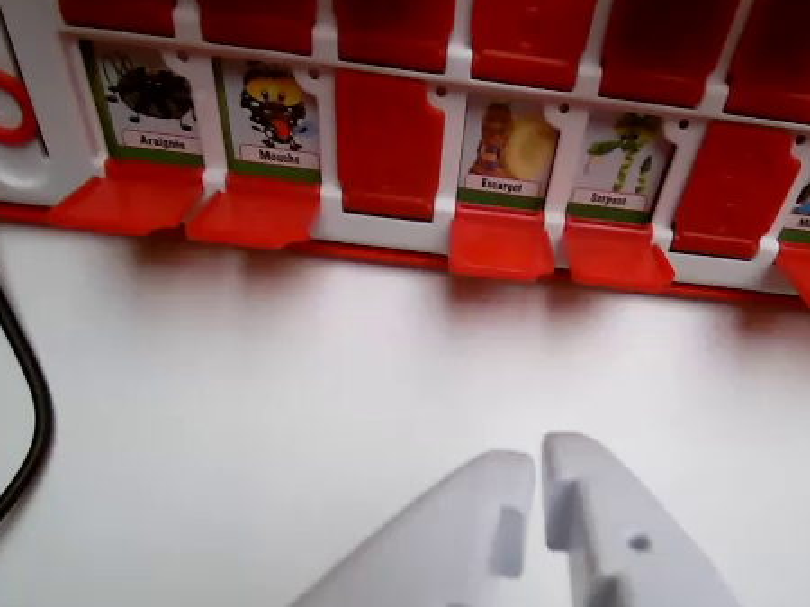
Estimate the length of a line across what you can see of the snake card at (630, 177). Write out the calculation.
Actual size ≈ 2.3 cm
Edges: (583, 164), (659, 185)
Apparent size = √((659 - 583)² + (185 - 164)²) = 79 px
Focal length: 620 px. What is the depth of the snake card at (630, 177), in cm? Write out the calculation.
Depth = focal length × actual size / apparent size = 620 × 2.3 / 79 = 18.1 cm
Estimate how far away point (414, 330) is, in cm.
19.4
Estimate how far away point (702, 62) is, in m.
0.15
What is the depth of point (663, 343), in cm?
20.1
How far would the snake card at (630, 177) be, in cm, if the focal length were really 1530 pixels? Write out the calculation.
Depth = focal length × actual size / apparent size = 1530 × 2.3 / 79 = 44.5 cm
